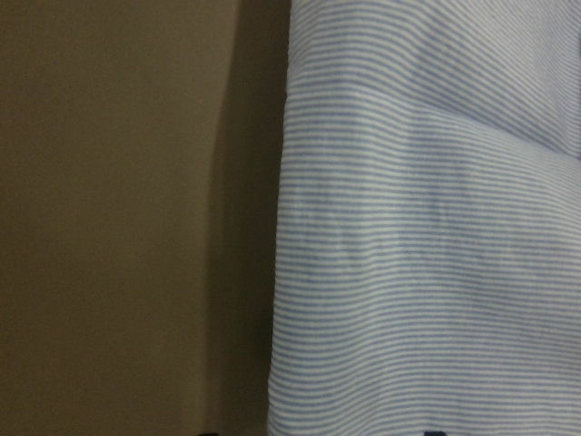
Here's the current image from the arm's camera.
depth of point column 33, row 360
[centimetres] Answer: 13.9 centimetres
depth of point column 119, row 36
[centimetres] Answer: 14.9 centimetres
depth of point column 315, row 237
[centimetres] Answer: 14.6 centimetres
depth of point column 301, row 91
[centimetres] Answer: 15.3 centimetres
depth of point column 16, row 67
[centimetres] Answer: 13.8 centimetres
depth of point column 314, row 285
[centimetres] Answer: 14.5 centimetres
